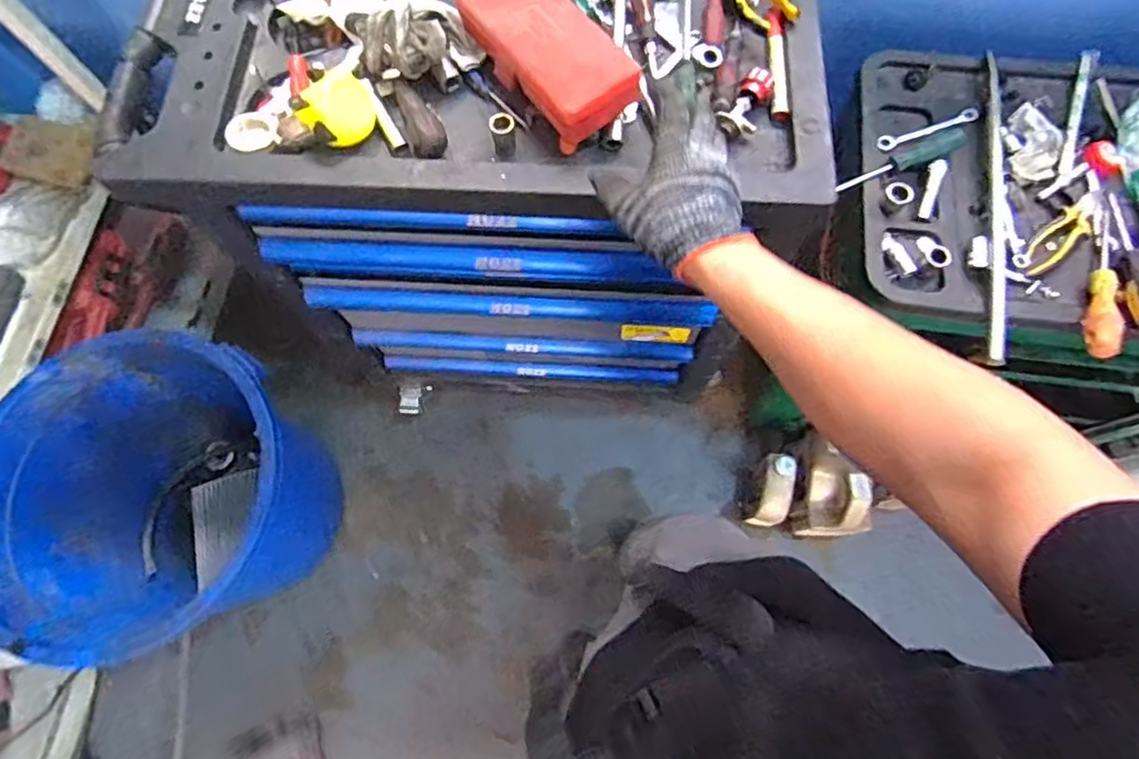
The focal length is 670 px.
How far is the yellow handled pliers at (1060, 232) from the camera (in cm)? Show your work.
Edges: (1021, 270), (1098, 203)
Physical size across the view ≈ 12.4 cm
Size in pixels = √((1098 - 1021)² + (270 - 203)²) = 102 px
Distance from the camera = focal length · physical size / size in pixels = 670 · 12.4 / 102 = 81.5 cm
